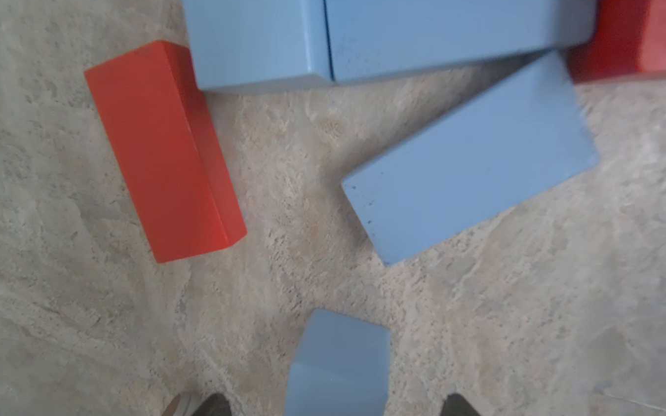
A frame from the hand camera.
Comparing the spot at [393, 313] with the spot at [644, 35], the nearer to the camera is the spot at [644, 35].
Comparing the spot at [45, 331] with the spot at [109, 115], the nearer to the camera is the spot at [109, 115].
Comparing the spot at [306, 107] with the spot at [53, 168], the nearer to the camera is the spot at [306, 107].
The z-distance from the camera to the spot at [217, 61] is 77mm.
Measured point to point, the spot at [45, 331] and the spot at [306, 107] are 154mm apart.
